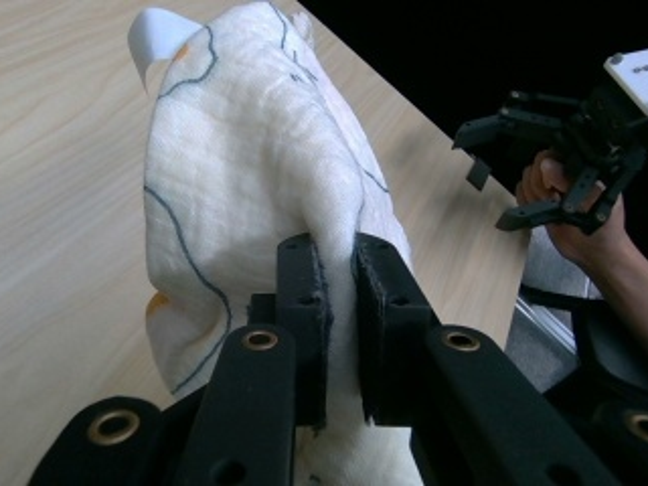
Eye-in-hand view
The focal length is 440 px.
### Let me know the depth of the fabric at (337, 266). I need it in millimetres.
96 mm

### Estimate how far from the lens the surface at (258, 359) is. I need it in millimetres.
66 mm

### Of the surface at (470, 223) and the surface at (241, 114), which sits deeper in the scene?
The surface at (470, 223)

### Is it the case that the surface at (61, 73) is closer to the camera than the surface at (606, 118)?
Yes

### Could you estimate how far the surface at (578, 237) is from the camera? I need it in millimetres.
432 mm

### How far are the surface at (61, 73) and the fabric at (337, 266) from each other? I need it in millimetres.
288 mm

